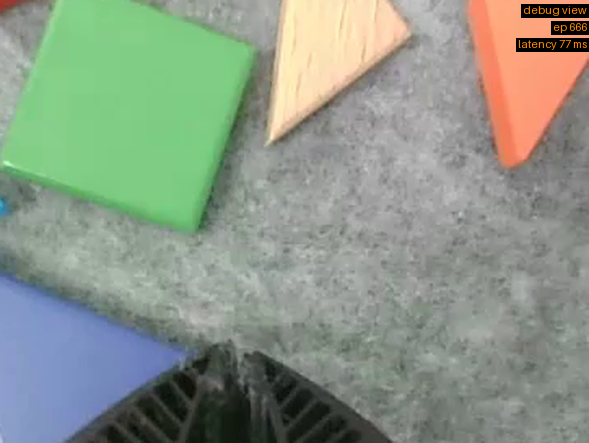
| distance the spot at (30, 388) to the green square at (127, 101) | 0.051 m |
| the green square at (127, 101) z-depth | 0.127 m |
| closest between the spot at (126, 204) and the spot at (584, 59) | The spot at (126, 204) |
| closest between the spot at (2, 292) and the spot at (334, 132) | The spot at (2, 292) |
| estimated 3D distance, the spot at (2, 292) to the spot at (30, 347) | 0.010 m |
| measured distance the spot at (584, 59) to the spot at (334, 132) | 0.050 m |
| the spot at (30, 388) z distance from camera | 0.119 m |
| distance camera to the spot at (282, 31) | 0.136 m |
